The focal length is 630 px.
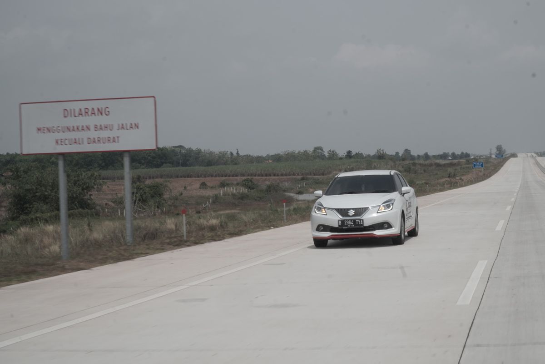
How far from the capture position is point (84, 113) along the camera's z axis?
16.0m

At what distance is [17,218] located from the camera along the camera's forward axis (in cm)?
4169

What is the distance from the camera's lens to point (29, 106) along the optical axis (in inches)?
620

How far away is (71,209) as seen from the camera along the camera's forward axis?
4494 centimetres

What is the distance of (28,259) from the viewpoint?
14695mm

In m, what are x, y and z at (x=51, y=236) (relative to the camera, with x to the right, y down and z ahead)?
(-6.82, 1.69, 19.45)

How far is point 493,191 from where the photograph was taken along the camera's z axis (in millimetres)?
46188

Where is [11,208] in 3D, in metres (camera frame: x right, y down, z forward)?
(-17.89, 1.79, 43.28)

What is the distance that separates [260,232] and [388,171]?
6.51 metres

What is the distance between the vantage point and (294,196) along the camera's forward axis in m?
64.9

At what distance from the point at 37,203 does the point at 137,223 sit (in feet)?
75.3

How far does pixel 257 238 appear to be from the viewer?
18.8m

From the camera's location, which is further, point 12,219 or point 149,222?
point 12,219

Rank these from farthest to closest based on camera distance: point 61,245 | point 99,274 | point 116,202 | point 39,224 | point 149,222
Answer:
point 116,202 → point 39,224 → point 149,222 → point 61,245 → point 99,274

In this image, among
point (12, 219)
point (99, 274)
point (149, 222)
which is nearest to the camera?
point (99, 274)

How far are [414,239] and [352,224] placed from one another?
108 inches

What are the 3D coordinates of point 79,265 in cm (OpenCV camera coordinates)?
(-421, 182, 1377)

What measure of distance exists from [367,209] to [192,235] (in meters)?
7.77

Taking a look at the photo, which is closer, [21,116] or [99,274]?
[99,274]

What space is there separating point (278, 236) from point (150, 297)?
985 centimetres

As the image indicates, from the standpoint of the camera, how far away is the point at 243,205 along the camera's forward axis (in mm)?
57000

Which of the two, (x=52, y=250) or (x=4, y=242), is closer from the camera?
(x=52, y=250)

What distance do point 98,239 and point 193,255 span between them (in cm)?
388
